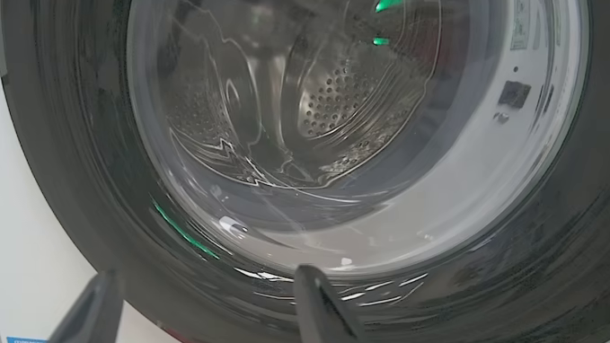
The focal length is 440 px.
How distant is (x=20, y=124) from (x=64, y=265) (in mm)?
156

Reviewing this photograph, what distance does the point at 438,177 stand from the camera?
0.452 metres

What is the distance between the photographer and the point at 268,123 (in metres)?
0.413

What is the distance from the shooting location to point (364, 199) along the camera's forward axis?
1.500ft

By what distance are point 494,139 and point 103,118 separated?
1.120 feet

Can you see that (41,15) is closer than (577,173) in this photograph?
Yes

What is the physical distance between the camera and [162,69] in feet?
1.142

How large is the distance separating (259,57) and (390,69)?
114mm

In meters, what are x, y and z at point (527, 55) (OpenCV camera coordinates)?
(0.179, -0.094, 0.410)

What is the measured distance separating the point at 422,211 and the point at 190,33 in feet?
0.896

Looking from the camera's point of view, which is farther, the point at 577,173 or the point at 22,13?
the point at 577,173

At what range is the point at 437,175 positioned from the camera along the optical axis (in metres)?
0.451

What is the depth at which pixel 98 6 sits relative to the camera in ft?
0.966

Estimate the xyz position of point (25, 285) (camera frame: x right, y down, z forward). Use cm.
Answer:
(-27.2, 11.1, 39.0)

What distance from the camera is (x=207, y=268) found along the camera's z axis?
38.6cm

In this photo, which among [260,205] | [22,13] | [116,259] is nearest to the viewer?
[22,13]

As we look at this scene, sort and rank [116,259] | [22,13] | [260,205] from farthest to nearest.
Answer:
1. [260,205]
2. [116,259]
3. [22,13]

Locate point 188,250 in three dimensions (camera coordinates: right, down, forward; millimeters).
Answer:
(-103, 71, 380)

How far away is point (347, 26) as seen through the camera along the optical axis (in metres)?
0.386

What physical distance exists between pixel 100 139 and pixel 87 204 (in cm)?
5.5

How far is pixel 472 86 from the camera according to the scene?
419 mm

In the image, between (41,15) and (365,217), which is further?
(365,217)

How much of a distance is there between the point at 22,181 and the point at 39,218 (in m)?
0.038
